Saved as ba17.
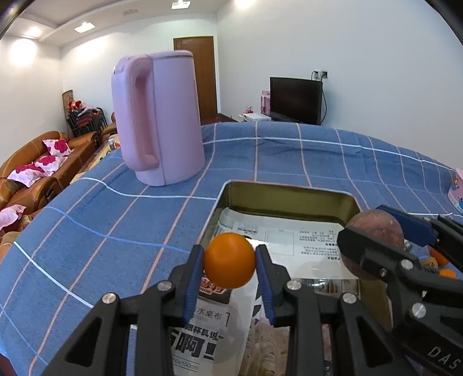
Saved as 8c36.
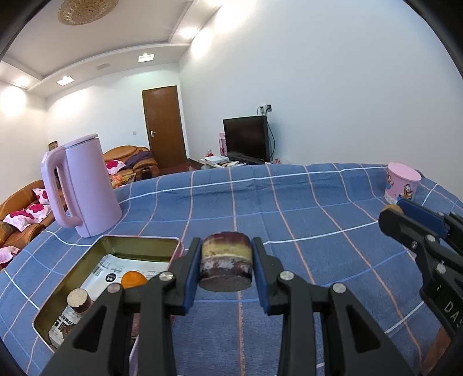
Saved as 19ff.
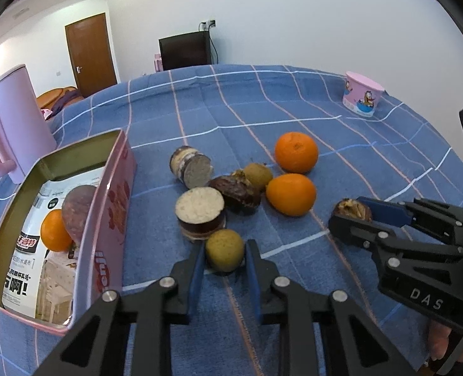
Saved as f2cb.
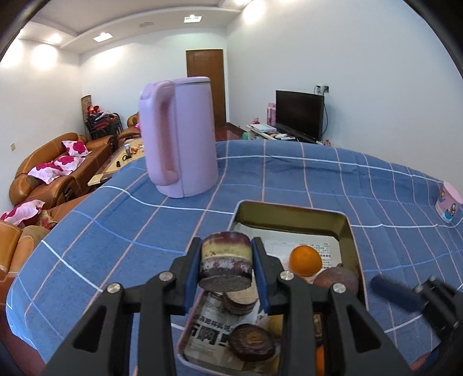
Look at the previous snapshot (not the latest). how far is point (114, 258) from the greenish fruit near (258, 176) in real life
Estimated: 13.0cm.
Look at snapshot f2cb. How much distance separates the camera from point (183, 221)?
Somewhere near 27.1cm.
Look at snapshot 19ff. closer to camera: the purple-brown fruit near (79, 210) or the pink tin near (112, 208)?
The purple-brown fruit, it seems.
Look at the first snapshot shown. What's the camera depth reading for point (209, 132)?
Around 39.9cm.
